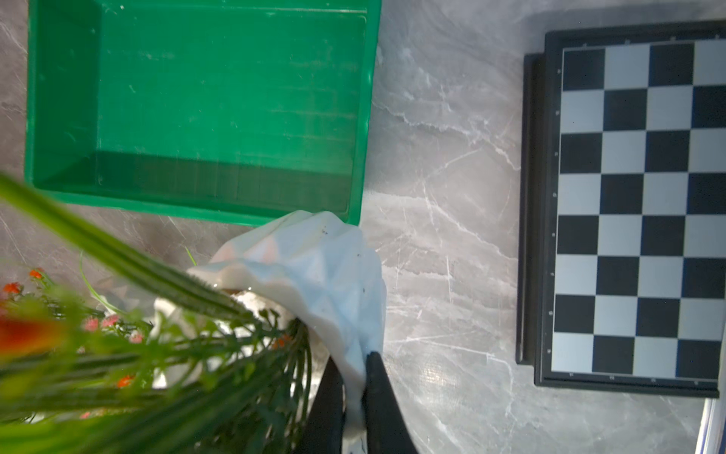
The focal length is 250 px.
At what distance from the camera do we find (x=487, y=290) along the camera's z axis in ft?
0.95

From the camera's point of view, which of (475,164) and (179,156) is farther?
(179,156)

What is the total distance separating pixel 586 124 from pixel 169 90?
465 millimetres

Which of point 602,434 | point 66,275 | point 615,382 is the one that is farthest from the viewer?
point 66,275

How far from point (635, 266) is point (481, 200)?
0.14m

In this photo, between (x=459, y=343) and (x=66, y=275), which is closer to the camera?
(x=459, y=343)

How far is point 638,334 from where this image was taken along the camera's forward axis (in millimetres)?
239

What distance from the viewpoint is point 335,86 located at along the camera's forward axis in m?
0.30

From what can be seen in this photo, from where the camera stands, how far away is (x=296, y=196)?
1.015ft

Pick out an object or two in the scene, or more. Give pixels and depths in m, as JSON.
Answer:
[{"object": "black-and-white chequered board", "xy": [637, 204], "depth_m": 0.233}]

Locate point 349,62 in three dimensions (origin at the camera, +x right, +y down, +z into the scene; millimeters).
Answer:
(-7, -173, 295)

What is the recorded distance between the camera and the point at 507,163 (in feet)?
0.92

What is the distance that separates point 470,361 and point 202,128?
419 millimetres

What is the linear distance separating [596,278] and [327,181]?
0.939 ft

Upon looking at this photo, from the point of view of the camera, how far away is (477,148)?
28.3cm

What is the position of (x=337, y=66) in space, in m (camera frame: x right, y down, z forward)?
(-0.022, -0.170, 0.297)

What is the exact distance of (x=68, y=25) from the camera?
0.985ft

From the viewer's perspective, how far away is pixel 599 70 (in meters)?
0.23
